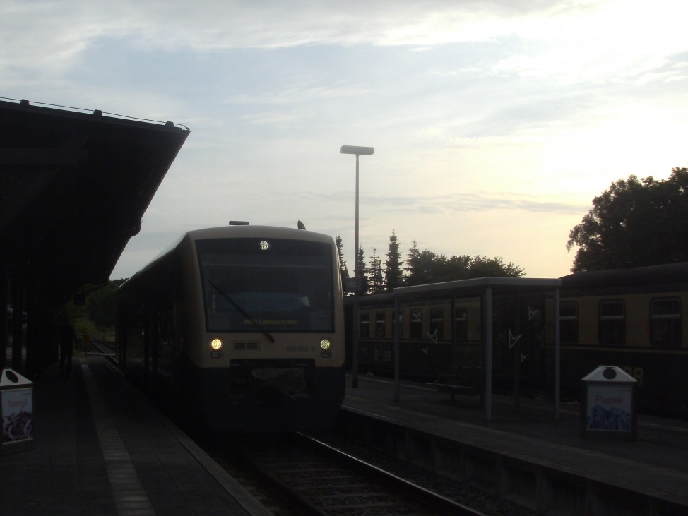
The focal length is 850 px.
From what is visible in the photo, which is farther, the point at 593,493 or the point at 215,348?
the point at 215,348

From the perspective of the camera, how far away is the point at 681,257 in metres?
49.9

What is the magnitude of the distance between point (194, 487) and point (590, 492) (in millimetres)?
3752

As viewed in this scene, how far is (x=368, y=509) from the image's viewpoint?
8729 mm

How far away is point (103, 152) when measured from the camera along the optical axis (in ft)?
45.2

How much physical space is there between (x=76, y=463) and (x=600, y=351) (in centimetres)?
1083

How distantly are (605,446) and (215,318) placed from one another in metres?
5.40

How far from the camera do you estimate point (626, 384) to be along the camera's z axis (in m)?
11.7

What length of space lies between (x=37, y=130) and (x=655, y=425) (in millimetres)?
10543

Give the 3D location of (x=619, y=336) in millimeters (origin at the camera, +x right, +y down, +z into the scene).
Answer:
(5231, 1495, 16279)

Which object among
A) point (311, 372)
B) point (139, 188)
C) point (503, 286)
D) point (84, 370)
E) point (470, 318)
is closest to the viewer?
point (311, 372)

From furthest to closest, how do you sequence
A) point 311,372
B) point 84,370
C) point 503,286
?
point 84,370 > point 503,286 > point 311,372

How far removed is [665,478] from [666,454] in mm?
1817

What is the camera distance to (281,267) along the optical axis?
1183 cm

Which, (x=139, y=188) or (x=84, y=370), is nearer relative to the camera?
(x=139, y=188)

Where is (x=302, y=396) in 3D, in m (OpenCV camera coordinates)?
(-0.56, 1.87, 11.37)

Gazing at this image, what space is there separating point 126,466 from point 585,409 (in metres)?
6.27

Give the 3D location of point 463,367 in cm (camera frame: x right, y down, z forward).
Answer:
(235, 217, 1680)

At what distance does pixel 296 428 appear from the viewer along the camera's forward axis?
11.3 meters

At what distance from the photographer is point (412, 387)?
2212cm

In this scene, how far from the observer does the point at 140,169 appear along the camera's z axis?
1483 cm

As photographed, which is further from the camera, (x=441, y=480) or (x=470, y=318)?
(x=470, y=318)

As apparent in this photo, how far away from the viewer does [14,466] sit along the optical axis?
9.15m
